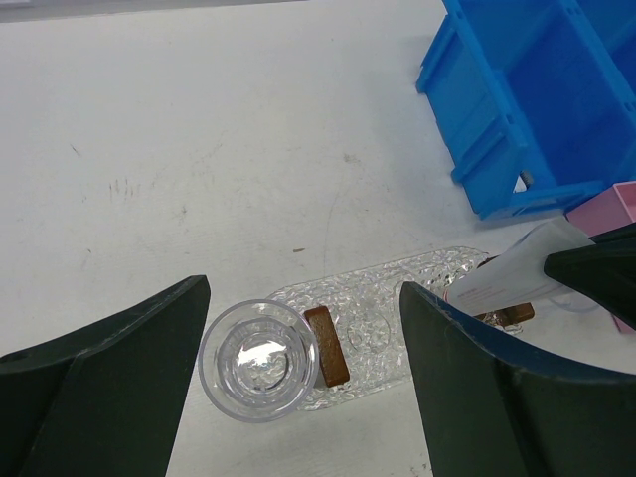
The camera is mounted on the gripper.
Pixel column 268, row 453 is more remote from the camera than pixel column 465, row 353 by 25.0 cm.
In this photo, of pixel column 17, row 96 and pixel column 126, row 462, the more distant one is pixel column 17, row 96.
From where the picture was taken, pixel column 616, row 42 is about 52.9 cm away.
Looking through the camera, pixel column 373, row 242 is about 41.9 cm away.
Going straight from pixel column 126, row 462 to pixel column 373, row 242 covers 34.9 cm.
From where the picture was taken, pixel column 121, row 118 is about 42.7 cm away.
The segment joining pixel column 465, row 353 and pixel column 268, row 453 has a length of 30.5 cm.
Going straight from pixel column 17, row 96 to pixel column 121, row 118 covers 11.1 cm.
